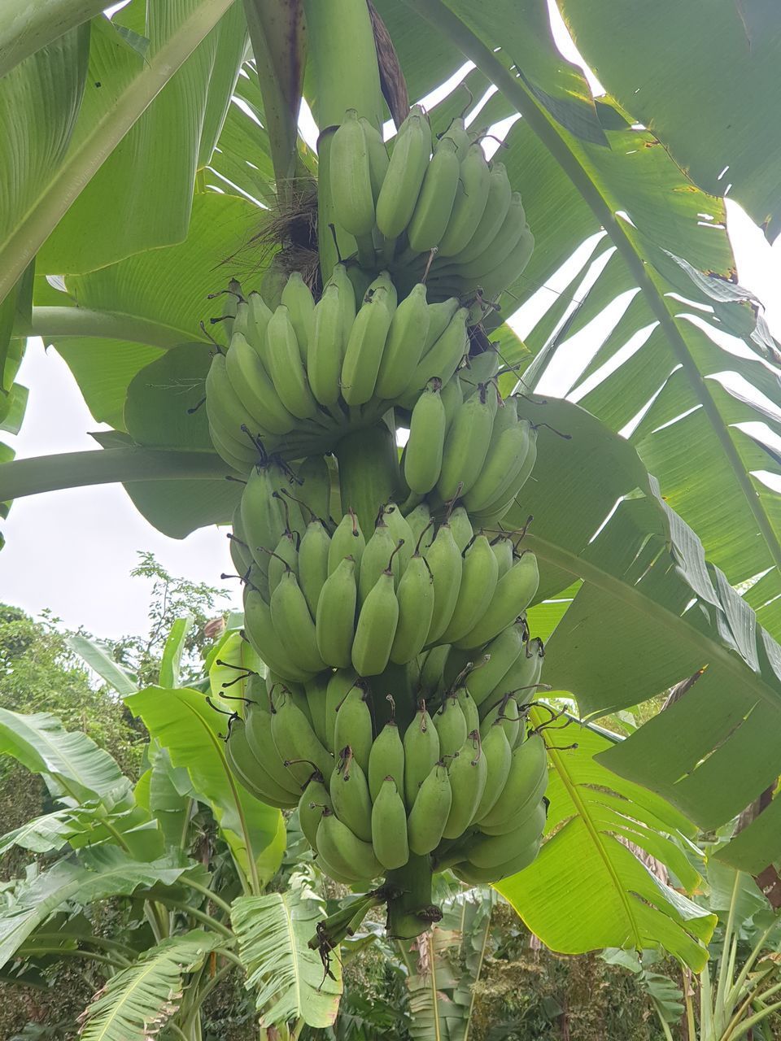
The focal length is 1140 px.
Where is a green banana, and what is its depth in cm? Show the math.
Pixel: (404, 174)
Endpoints: (387, 238), (420, 106)
Size in the image = √((420 - 387)² + (238 - 106)²) = 136 px
Real size ≈ 14.4 cm
Distance = focal length · real size / size in the image = 1140 · 14.4 / 136 = 120.7 cm
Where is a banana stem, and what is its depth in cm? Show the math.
Pixel: (368, 472)
Endpoints: (367, 540), (371, 427)
Size in the image = √((371 - 367)² + (540 - 427)²) = 113 px
Real size ≈ 12.0 cm
Distance = focal length · real size / size in the image = 1140 · 12.0 / 113 = 121.1 cm
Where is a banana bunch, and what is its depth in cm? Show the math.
Pixel: (396, 774)
Endpoints: (227, 740), (543, 809)
Size in the image = √((543 - 227)² + (809 - 740)²) = 323 px
Real size ≈ 31.2 cm
Distance = focal length · real size / size in the image = 1140 · 31.2 / 323 = 110.1 cm
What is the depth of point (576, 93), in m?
1.36
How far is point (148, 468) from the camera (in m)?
1.45
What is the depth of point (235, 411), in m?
1.25
